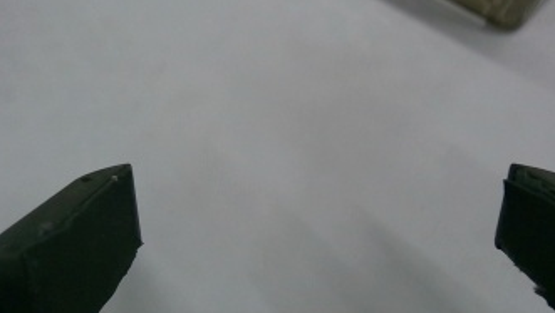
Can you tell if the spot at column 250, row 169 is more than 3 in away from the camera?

Yes

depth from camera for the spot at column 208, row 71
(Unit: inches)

The depth is 6.8 in.

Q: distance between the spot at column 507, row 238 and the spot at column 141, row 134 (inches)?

Roughly 5.4 in.

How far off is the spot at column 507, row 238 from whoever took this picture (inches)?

Depth: 3.2 in.

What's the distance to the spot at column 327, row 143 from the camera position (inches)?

Roughly 6.0 in from the viewpoint.

